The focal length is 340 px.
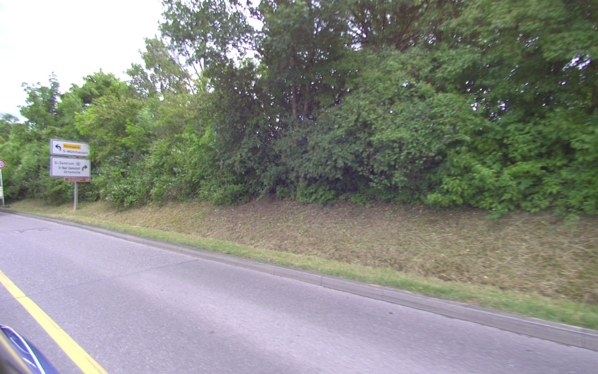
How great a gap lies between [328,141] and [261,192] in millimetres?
3648

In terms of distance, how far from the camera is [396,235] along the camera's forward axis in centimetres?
659

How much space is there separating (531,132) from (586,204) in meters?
1.44

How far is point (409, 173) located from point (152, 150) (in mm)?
10915

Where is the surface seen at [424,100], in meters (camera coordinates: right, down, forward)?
(2.43, -1.63, 6.55)

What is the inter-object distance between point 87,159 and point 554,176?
2029 centimetres

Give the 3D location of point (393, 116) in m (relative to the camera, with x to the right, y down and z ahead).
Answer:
(1.80, -1.30, 6.43)

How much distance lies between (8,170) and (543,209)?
3182 centimetres

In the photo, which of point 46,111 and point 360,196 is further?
point 46,111

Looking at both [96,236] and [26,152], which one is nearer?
[96,236]

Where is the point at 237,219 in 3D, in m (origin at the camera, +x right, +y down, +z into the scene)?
(-1.78, 0.92, 9.87)

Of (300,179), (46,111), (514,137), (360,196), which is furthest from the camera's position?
(46,111)

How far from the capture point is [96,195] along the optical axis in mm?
15721

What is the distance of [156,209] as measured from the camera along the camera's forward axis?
45.2ft

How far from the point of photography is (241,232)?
30.0ft

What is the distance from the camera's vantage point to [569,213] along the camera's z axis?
525cm

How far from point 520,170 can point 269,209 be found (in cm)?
608

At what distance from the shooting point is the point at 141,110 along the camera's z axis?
1775 cm

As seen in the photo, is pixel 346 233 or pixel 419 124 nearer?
pixel 419 124

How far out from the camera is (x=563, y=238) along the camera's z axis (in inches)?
198

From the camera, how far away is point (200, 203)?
40.2 feet

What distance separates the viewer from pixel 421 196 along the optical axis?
23.2 ft

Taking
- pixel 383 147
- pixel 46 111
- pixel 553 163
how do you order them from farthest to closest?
pixel 46 111, pixel 383 147, pixel 553 163
